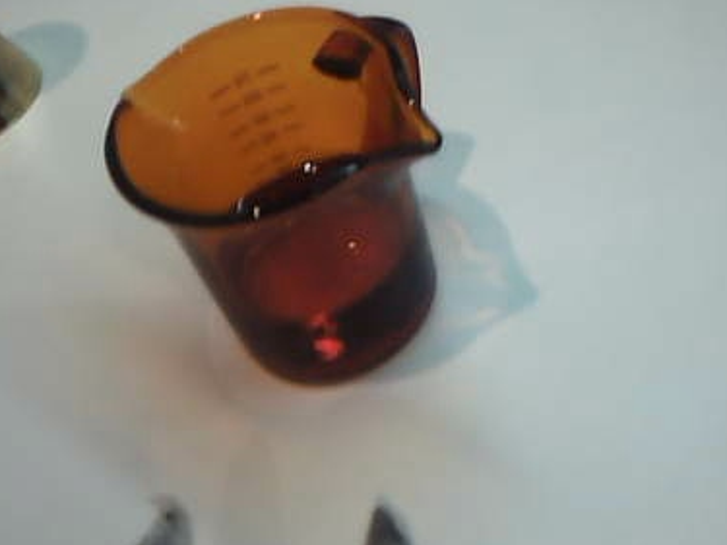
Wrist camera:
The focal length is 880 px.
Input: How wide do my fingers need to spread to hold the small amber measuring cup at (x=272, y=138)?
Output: Something like 5.5 centimetres.
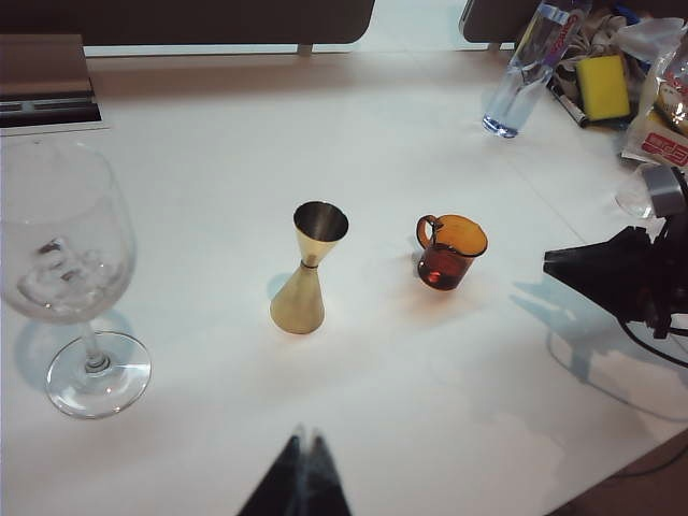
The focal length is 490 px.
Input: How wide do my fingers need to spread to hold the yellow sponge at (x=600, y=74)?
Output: Something like 7.6 centimetres.
